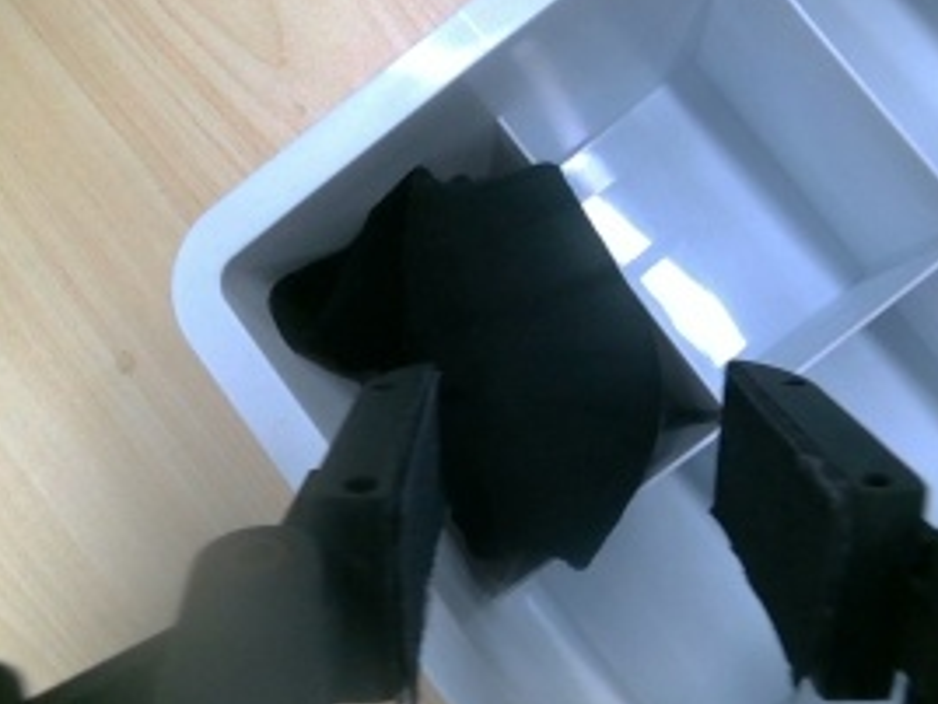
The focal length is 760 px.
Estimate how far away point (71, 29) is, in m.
0.213
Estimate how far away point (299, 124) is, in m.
0.208
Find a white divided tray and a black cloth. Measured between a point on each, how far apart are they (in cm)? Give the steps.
White divided tray: pixel (908, 159), depth ≈ 14.7 cm
Black cloth: pixel (474, 285), depth ≈ 14.3 cm
Offset in the image plane ≈ 8.8 cm
Depth offset = 14.7 - 14.3 = 0.4 cm
Distance = √(offset in the image plane² + depth offset²) = √(8.8² + 0.4²) = 8.8 cm
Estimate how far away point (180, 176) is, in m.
0.210
